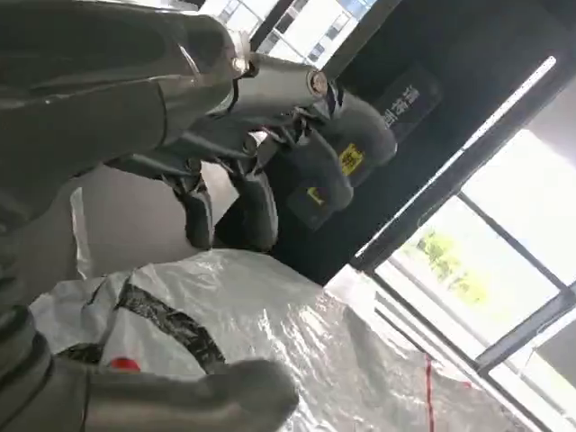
Measured from the camera, the spot at 393,199 is 1.4ft away.
The camera is separated from the spot at 556,309 by 7.4ft.
From where the picture was taken, the spot at 524,367 is about 7.5ft away.
A string stretched from the spot at 524,367 to the spot at 393,199 would measure 8.2ft.
